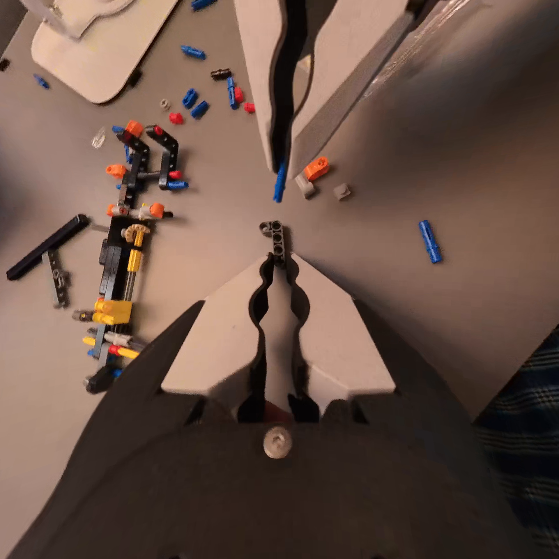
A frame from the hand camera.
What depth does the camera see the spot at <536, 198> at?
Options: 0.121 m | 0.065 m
0.121 m
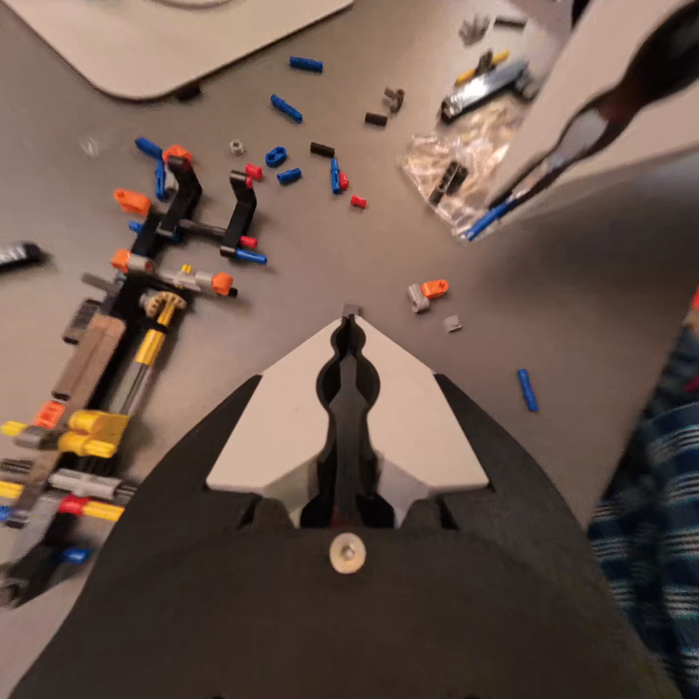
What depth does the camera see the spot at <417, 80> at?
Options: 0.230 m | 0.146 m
0.230 m
